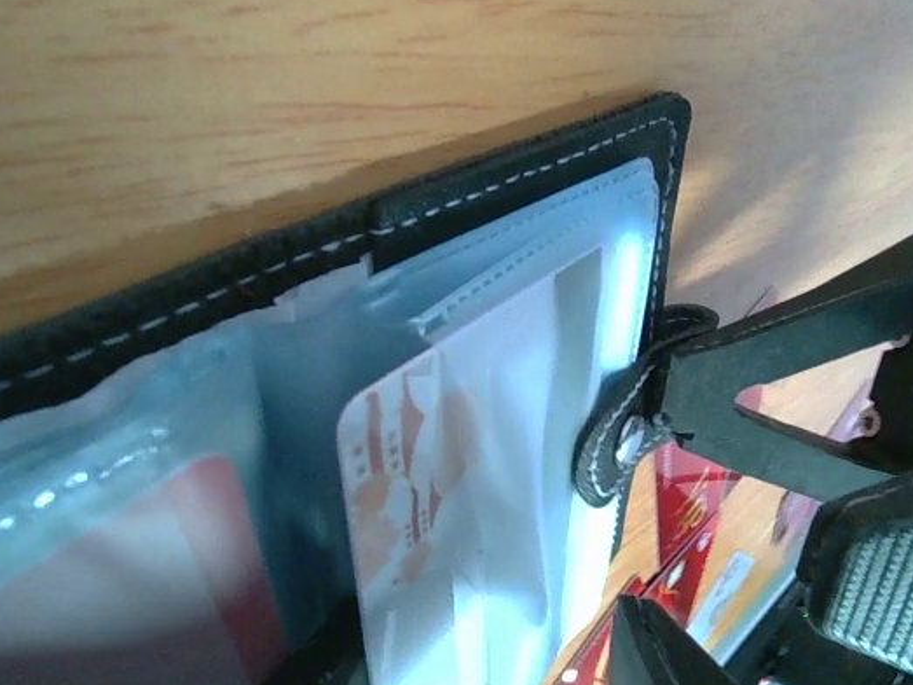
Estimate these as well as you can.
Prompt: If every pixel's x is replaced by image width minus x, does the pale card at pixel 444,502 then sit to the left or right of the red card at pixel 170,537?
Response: left

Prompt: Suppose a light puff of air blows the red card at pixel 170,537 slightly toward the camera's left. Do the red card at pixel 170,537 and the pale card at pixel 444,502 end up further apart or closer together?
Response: further apart

